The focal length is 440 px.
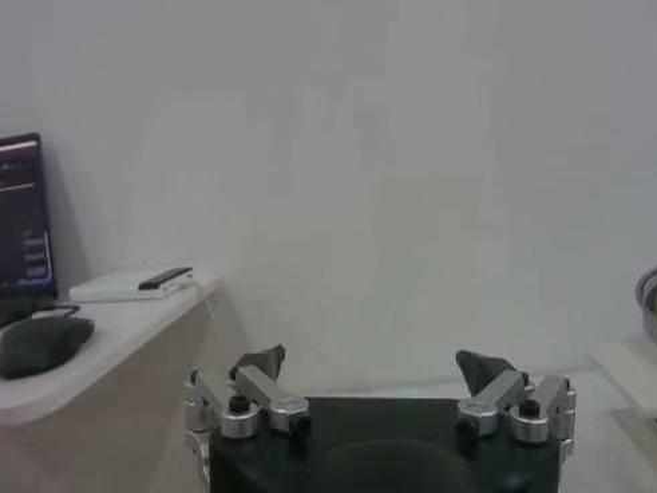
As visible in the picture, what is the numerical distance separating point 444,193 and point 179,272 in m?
0.395

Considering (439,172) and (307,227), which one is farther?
(307,227)

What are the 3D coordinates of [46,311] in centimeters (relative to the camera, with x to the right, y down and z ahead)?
(-37.6, 8.7, 60.6)

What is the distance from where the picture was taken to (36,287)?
2.264 ft

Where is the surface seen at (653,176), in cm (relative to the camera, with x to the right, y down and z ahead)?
(42.9, -9.3, 55.0)

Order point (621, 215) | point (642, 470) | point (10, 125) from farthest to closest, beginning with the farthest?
1. point (10, 125)
2. point (621, 215)
3. point (642, 470)

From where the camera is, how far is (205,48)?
0.631m

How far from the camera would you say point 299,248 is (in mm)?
660

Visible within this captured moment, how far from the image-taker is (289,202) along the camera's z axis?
0.649 m

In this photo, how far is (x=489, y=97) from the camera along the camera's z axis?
1.876 feet

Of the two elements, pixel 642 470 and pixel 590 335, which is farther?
pixel 590 335

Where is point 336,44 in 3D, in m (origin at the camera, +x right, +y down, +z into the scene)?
(0.012, -0.273, 0.597)

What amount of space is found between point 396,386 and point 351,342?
0.096m

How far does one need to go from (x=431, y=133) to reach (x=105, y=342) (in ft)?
1.543

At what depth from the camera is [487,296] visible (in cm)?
62.0

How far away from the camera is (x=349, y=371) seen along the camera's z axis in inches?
26.78

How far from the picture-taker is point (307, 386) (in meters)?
0.700

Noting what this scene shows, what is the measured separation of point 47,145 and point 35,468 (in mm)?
598

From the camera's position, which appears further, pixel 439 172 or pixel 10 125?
pixel 10 125

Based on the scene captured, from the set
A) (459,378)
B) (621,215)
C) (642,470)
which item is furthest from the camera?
(459,378)

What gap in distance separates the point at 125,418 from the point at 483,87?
2.587 feet

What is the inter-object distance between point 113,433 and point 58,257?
1.062 ft

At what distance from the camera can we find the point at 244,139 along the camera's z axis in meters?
0.645
